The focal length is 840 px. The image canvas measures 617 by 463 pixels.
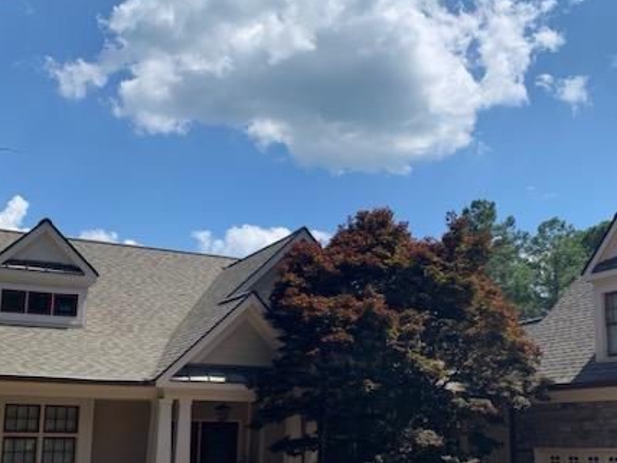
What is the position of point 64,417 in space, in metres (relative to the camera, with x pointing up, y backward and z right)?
(-3.80, -17.38, -4.94)

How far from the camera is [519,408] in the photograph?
1637 cm

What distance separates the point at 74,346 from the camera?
17.8 m

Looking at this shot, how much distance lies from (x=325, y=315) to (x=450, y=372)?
284 centimetres

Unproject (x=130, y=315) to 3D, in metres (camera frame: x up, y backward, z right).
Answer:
(-1.97, -19.95, -4.11)

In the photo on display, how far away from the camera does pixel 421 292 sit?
1621 centimetres

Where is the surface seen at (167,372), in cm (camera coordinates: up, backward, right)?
(-275, -1641, -270)

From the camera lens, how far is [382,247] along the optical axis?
647 inches

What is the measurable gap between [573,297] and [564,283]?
101 feet

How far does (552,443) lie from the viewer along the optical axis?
673 inches

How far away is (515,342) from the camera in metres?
16.1

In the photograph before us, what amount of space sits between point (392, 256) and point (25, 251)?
8.14 meters

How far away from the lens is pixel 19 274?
1850cm

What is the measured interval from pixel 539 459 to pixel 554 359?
7.44 feet

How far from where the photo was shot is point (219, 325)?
17.0 metres

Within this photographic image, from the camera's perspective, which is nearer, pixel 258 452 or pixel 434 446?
pixel 434 446

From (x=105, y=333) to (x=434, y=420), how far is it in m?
7.66

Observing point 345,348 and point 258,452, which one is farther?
point 258,452

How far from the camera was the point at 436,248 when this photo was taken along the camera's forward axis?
16428 mm

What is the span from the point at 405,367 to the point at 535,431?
4.44m
